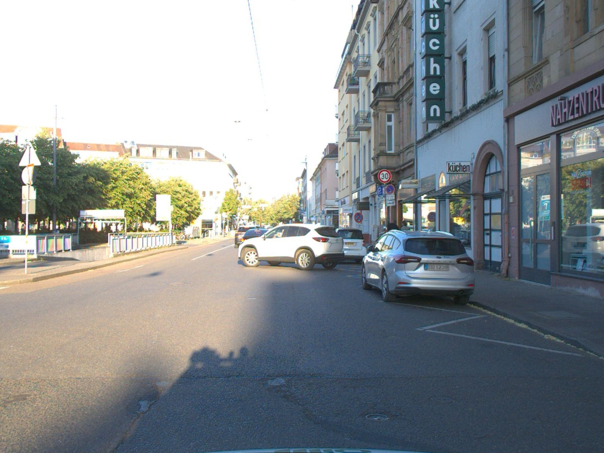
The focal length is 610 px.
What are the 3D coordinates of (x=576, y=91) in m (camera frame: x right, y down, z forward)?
(6.15, -2.89, 13.78)

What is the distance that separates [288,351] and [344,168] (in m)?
56.9

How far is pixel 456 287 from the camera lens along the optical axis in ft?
39.2

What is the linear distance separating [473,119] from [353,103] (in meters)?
35.4

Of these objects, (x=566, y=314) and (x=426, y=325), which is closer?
(x=426, y=325)

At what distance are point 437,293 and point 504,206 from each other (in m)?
6.91

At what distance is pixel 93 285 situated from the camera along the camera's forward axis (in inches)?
648

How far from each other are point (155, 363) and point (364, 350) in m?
2.51

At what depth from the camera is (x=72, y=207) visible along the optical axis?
162 feet

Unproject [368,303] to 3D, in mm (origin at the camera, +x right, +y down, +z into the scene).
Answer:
(1339, 1484, 12310)

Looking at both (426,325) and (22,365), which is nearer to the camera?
(22,365)

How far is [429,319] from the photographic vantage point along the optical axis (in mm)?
10200

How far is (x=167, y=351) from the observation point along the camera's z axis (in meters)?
7.42

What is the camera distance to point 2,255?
30.7 m

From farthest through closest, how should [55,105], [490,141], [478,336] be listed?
[55,105]
[490,141]
[478,336]

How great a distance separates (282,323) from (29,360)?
392 centimetres

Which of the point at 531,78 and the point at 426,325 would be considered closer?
the point at 426,325

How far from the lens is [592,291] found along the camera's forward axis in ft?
43.3

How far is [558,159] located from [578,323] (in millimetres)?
6237

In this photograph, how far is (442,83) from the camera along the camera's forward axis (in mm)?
23242

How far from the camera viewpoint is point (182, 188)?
7313 centimetres

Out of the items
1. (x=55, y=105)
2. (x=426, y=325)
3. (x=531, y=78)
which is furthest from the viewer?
(x=55, y=105)

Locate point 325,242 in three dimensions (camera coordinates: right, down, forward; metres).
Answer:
(0.88, 0.56, 22.40)
